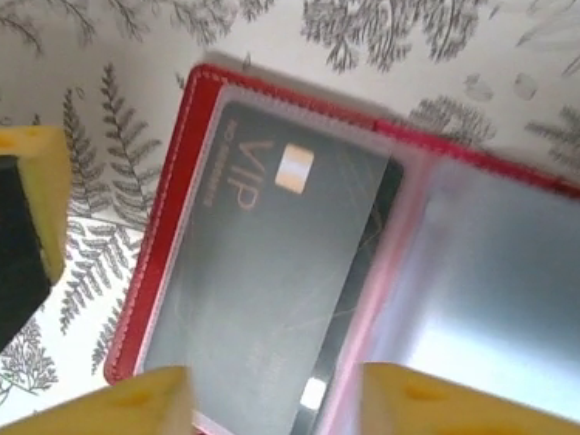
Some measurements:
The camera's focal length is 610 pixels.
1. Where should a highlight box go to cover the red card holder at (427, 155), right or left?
Right
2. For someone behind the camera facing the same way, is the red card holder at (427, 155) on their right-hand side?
Yes
